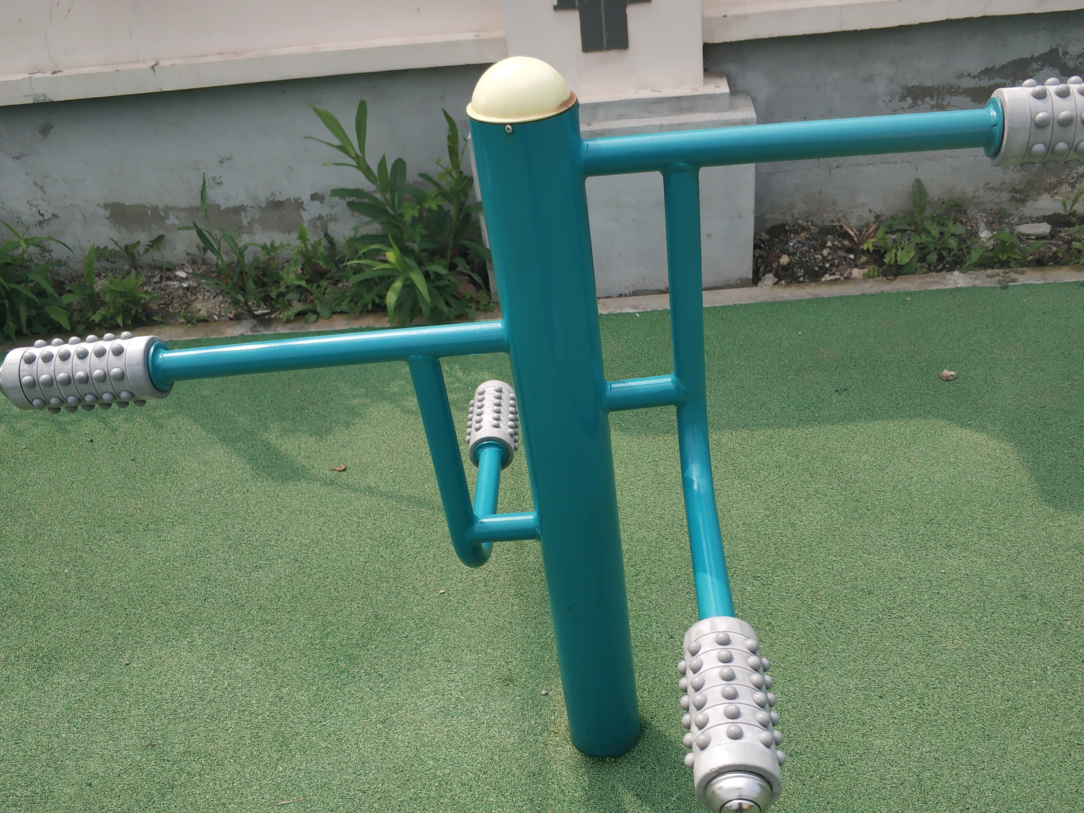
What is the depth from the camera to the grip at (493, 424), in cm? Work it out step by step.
Opposite edges: (502, 381), (502, 469)
Physical span across the view ≈ 16.3 cm
Span in pixels = 469 − 381 = 88 px
Focal length ≈ 1010 px
Distance from the camera = focal length × physical span / span in pixels = 1010 × 16.3 / 88 = 187.1 cm
